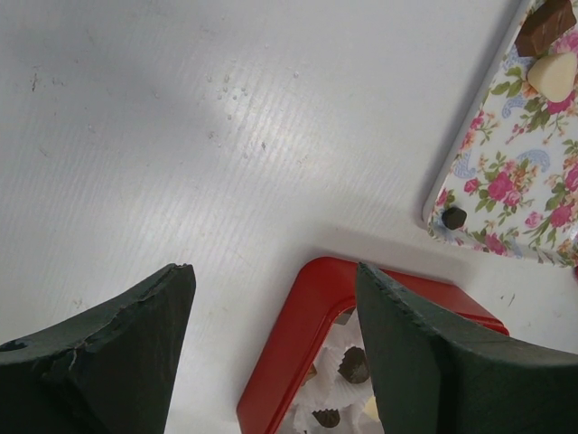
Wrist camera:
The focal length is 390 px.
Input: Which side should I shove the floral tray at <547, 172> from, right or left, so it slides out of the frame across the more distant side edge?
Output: Right.
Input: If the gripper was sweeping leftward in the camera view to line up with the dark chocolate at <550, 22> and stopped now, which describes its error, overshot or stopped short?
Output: Overshot.
